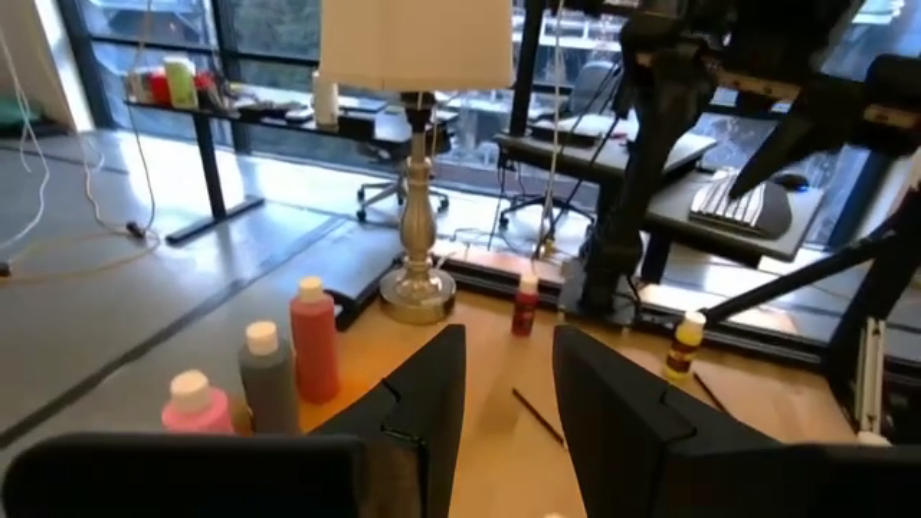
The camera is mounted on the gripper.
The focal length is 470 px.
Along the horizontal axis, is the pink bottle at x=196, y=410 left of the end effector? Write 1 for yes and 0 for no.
1

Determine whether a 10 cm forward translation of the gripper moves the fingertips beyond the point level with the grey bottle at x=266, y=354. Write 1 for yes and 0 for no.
0

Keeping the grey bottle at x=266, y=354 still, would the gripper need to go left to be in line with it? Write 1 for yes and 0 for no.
1

